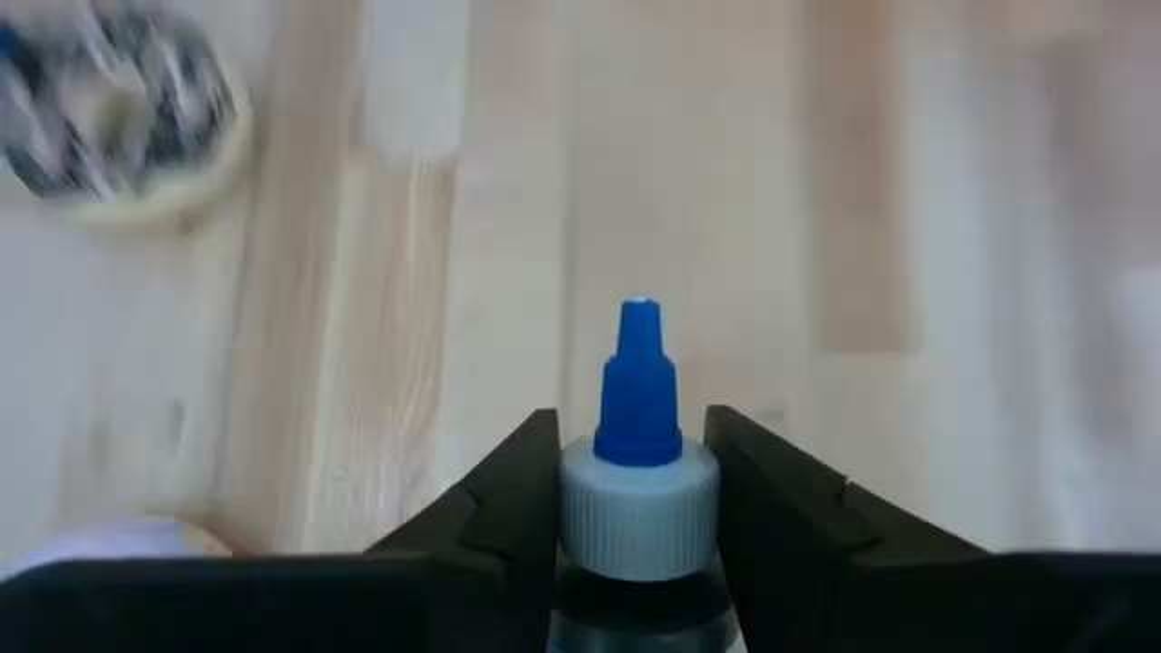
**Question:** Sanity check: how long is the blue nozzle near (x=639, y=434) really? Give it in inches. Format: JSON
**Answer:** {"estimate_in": 1}

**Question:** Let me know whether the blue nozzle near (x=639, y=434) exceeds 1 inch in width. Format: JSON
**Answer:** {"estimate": false}

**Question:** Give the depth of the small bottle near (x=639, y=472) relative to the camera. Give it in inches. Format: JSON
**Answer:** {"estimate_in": 4}

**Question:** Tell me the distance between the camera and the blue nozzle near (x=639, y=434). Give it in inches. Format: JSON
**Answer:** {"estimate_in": 4}

